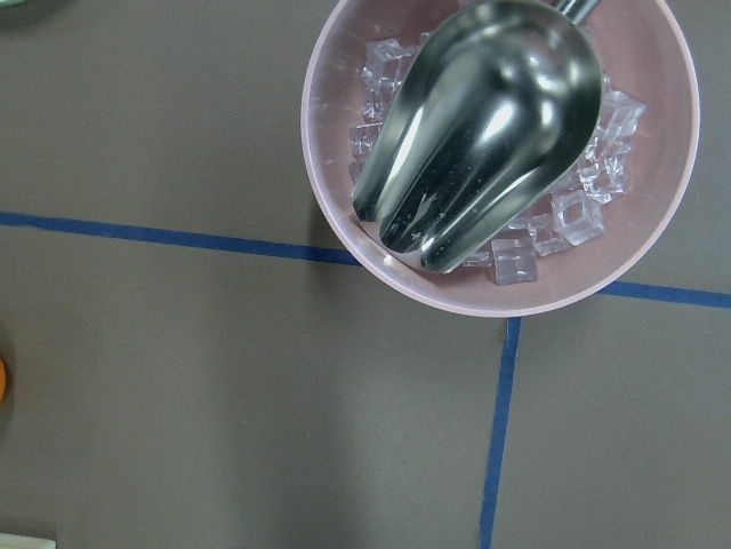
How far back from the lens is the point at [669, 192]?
277 mm
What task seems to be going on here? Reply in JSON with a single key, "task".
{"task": "scooping clear ice-like cubes from a bowl"}
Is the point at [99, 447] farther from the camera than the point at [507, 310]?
Yes
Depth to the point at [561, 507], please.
375 mm
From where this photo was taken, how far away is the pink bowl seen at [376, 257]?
290 mm
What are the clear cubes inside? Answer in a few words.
In the pink bowl
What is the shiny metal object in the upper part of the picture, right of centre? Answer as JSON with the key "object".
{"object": "metal scoop"}
